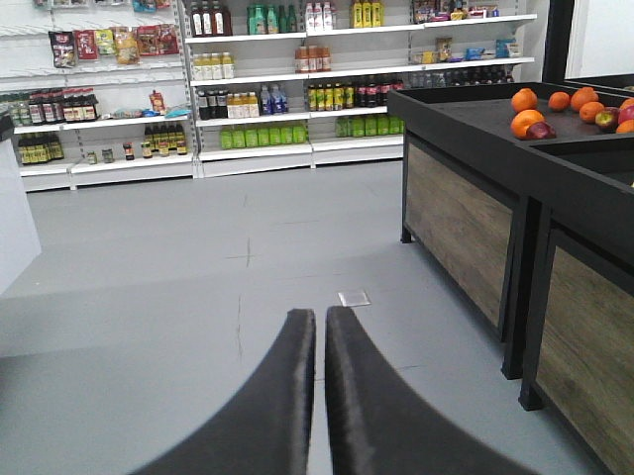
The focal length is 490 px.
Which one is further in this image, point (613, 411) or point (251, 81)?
point (251, 81)

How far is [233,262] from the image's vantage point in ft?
8.019

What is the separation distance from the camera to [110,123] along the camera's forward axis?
3.789 m

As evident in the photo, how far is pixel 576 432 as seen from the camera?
1.167 meters

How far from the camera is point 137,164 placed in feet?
12.682

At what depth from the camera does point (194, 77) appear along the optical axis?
3.789 meters

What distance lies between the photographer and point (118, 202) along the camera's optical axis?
3.480 m

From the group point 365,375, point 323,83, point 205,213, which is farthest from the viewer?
point 323,83

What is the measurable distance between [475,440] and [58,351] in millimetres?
2048

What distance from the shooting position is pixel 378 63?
4244 mm

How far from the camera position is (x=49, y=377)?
5.503 feet

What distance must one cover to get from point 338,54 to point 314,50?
0.954ft

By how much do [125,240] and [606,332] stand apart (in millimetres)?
2448

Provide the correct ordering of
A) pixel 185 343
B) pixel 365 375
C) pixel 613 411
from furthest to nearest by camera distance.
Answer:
pixel 185 343 > pixel 613 411 > pixel 365 375

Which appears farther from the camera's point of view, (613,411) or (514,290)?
(514,290)

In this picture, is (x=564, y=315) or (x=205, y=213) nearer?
(x=564, y=315)

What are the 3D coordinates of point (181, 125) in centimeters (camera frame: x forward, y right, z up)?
(410.2, -111.8, 80.2)

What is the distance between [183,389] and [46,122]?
3.081m

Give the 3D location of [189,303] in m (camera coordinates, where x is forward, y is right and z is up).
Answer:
(2.091, -0.537, -0.350)

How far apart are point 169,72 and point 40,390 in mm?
2997

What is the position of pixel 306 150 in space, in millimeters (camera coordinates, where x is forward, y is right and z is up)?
(4005, -78, 576)

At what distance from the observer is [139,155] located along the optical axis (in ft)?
13.204

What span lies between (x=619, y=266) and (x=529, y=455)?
0.584 metres
